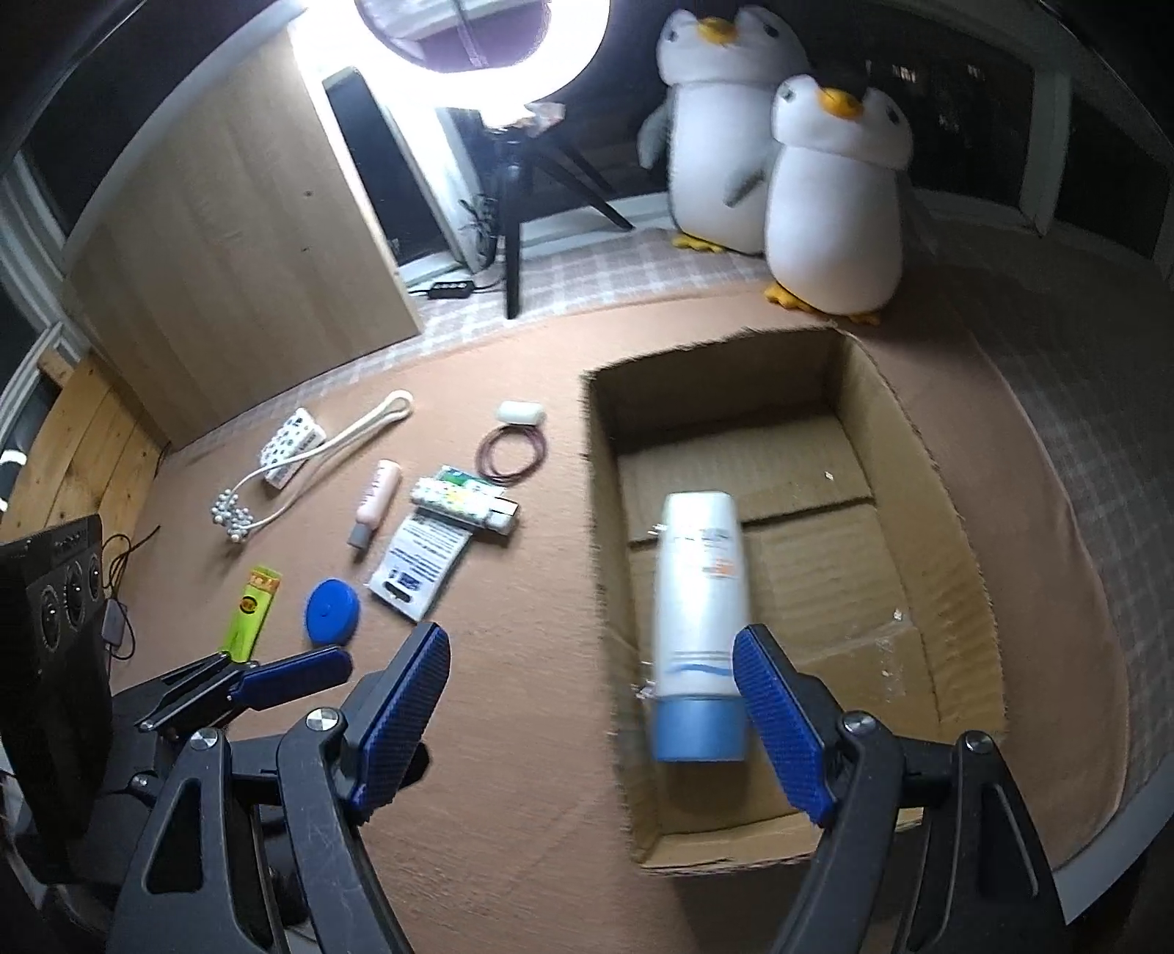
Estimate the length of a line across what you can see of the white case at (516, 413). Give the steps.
Physical span ≈ 3.9 cm
Opposite edges: (495, 413), (545, 413)
Span in the image = 545 − 495 = 50 px
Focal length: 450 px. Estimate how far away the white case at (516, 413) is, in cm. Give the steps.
Distance = focal length × physical span ÷ span in the image = 450 × 3.9 ÷ 50 = 35.1 cm
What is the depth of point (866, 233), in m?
0.234
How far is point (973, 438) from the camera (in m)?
0.237
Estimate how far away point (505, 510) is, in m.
0.286
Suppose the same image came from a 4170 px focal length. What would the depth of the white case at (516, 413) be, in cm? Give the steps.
Distance = focal length × physical span ÷ span in the image = 4170 × 3.9 ÷ 50 = 325.3 cm
